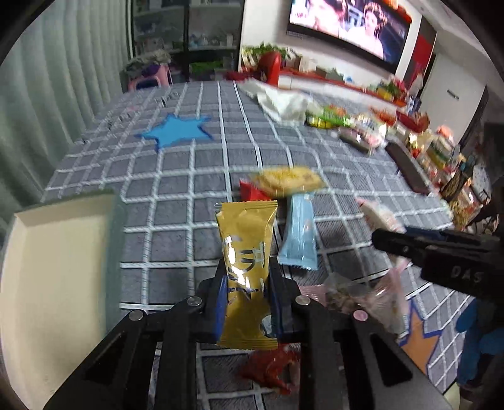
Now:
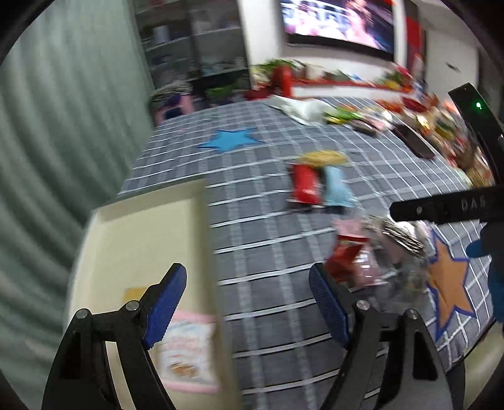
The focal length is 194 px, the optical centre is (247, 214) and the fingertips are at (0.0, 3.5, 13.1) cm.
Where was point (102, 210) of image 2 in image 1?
[21, 215]
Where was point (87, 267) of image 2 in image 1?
[10, 284]
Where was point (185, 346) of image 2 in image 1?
out of view
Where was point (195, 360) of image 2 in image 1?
out of view
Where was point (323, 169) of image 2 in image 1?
[286, 200]
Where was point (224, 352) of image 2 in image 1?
out of view
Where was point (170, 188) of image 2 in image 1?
[82, 201]
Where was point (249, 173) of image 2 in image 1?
[185, 187]
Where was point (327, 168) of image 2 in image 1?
[291, 198]
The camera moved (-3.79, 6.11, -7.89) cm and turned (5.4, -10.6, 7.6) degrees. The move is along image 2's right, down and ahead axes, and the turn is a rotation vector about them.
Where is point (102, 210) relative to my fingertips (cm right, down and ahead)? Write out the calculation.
Match in image 1: (21, 215)
Lens distortion: too large to triangulate
Estimated depth ≈ 25.3 cm
Right of the camera ≈ -23.7 cm
Down from the camera ≈ -0.7 cm
Offset = (right, down, depth) − fingertips = (-23.7, -0.7, 25.3) − (0.0, 3.5, 13.1) = (-23.7, -4.2, 12.2) cm
Would the fingertips close on that exact spot? no
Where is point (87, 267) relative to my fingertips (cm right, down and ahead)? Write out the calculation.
Match in image 1: (10, 284)
Lens distortion: too large to triangulate
Estimated depth ≈ 20.0 cm
Right of the camera ≈ -23.0 cm
Down from the camera ≈ 7.6 cm
Offset = (right, down, depth) − fingertips = (-23.0, 7.6, 20.0) − (0.0, 3.5, 13.1) = (-23.0, 4.1, 6.9) cm
Would the fingertips close on that exact spot? no
